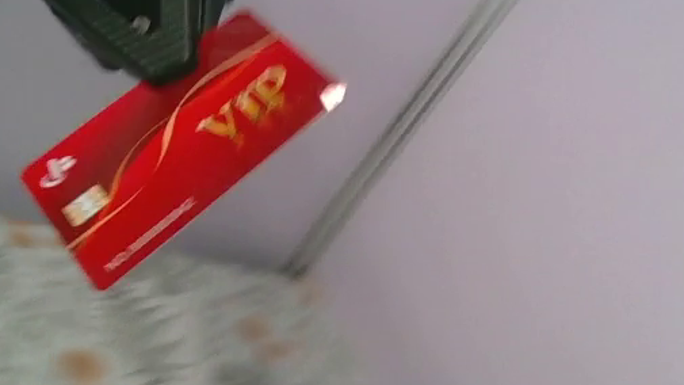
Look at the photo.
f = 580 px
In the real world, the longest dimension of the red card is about 81 mm.
